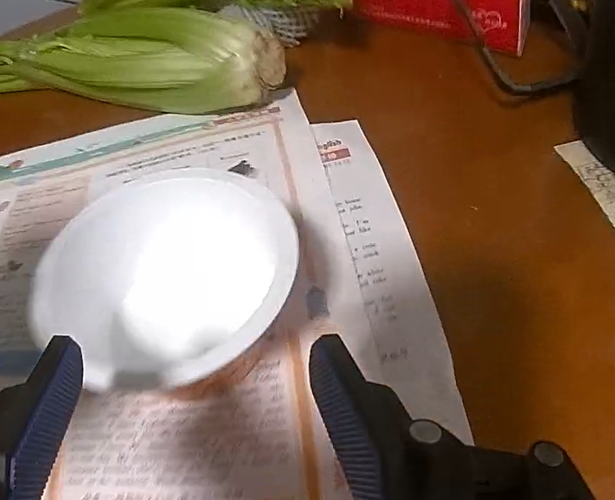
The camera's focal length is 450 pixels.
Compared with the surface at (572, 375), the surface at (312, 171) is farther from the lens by 4 inches.
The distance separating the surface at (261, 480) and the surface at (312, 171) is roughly 7 inches.
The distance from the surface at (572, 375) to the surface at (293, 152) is 8 inches.
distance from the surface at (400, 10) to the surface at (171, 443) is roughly 14 inches
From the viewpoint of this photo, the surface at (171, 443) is 7 inches away.
